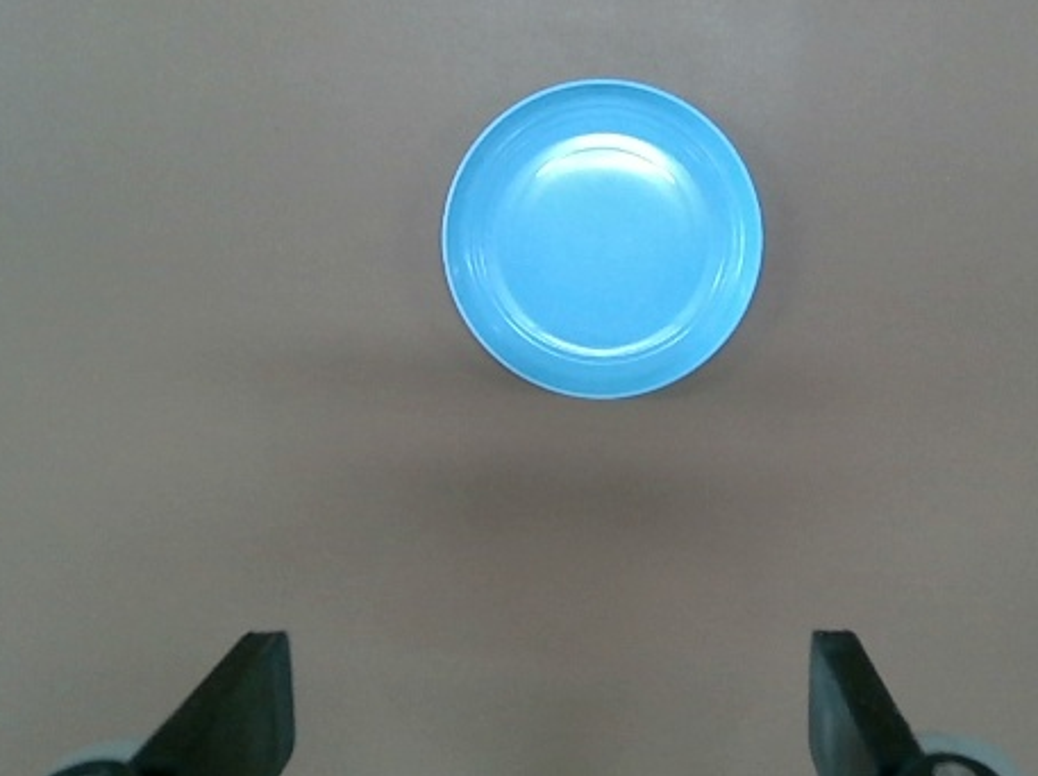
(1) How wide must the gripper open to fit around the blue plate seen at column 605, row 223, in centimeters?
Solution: around 19.7 centimeters
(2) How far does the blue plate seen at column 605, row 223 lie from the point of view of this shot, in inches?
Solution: around 22.1 inches
